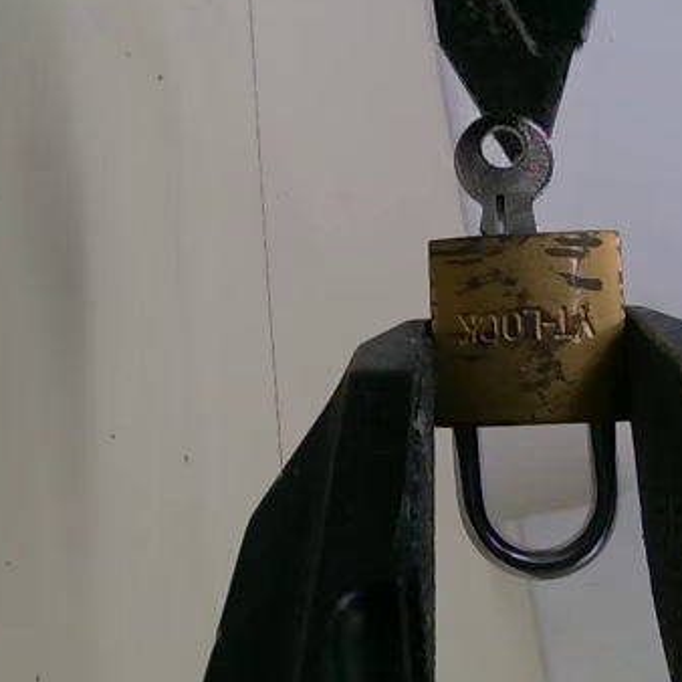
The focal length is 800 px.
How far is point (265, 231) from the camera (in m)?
0.334
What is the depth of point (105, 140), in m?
0.246
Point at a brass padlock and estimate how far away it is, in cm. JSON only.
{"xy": [527, 307], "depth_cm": 9.7}
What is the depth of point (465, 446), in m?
0.107
